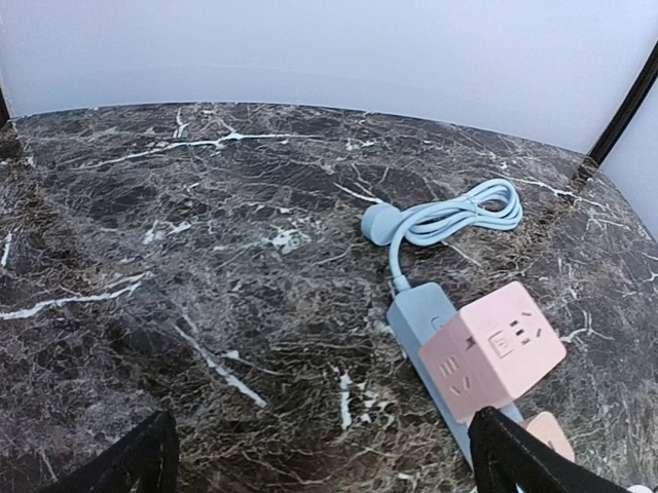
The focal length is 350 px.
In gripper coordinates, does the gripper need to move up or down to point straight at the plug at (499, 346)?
down
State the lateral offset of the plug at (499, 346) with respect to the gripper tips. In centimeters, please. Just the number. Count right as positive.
9.2
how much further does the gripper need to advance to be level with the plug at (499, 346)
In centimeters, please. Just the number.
6.9
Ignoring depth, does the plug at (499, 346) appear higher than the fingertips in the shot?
yes
